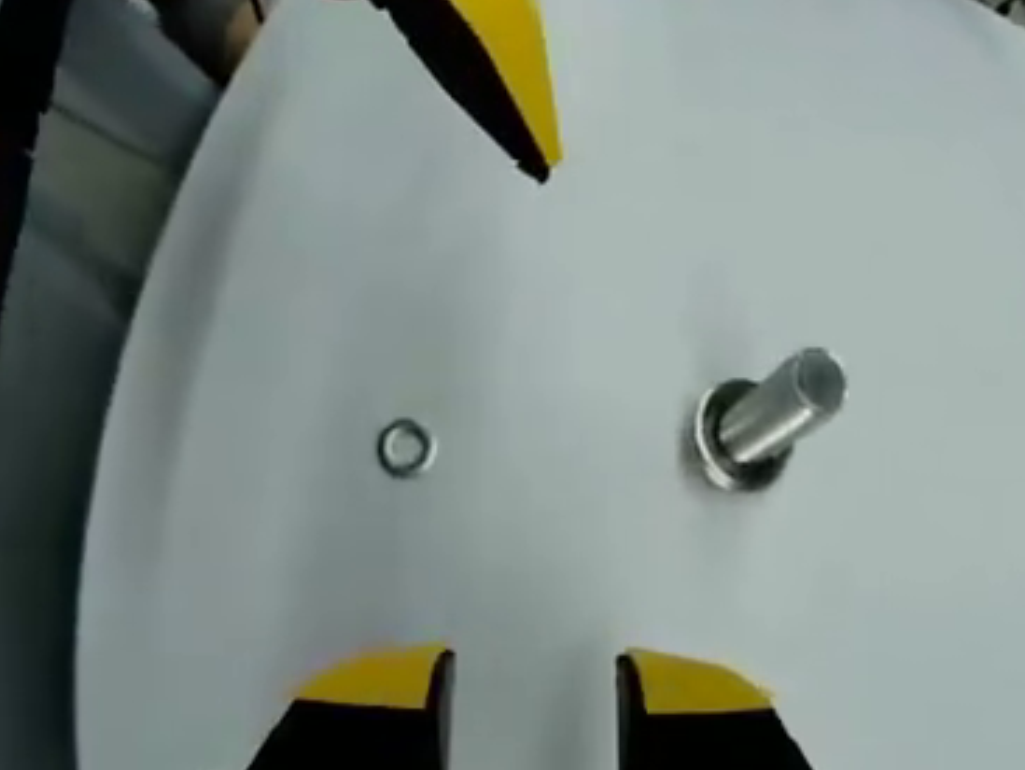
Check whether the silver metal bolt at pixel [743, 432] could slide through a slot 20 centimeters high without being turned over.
yes
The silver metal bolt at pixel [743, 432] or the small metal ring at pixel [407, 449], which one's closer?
the silver metal bolt
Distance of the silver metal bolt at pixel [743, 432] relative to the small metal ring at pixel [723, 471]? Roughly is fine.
about 2 centimeters
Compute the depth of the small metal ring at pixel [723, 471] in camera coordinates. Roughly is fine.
about 17 centimeters
